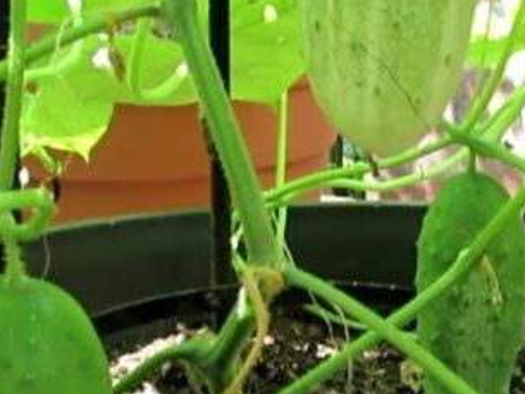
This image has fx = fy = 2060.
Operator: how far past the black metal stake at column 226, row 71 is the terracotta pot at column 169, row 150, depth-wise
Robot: 366 millimeters.
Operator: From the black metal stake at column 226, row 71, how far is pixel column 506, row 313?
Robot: 177 millimeters.
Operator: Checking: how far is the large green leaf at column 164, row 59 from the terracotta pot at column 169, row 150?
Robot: 282 millimeters.
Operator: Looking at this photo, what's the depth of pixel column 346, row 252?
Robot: 1107 millimeters.
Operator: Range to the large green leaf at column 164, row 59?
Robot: 1011 millimeters.
